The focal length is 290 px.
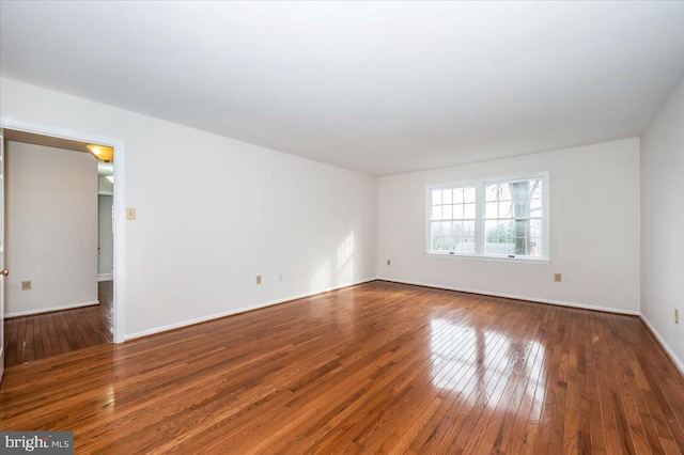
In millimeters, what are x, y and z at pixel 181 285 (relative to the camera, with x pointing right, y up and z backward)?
(-1963, -711, -3568)

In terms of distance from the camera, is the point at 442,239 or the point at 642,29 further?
the point at 442,239

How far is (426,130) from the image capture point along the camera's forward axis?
370cm

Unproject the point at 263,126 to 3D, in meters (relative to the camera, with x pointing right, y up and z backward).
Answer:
(-0.96, 1.24, -3.58)

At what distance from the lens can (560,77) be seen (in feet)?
7.93

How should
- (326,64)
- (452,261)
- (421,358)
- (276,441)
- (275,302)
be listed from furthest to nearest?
(452,261)
(275,302)
(421,358)
(326,64)
(276,441)

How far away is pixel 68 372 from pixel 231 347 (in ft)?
4.15

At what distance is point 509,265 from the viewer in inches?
197

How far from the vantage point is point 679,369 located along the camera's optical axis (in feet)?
7.97

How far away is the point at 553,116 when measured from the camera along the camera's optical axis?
3248mm

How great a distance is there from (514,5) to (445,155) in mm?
3310

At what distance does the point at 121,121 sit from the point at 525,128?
466 centimetres

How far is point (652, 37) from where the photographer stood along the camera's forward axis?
1920mm

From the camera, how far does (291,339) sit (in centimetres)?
318

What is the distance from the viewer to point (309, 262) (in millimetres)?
5234

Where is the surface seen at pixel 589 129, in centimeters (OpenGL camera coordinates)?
(312, 123, -368)

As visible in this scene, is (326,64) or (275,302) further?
(275,302)

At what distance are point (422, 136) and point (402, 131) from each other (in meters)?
0.35

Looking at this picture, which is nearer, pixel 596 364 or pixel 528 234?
pixel 596 364

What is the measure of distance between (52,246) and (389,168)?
5.63m

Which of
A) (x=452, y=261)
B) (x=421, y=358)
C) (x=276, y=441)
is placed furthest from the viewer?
(x=452, y=261)

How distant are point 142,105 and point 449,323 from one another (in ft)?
14.0

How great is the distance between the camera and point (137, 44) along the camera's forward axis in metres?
2.01
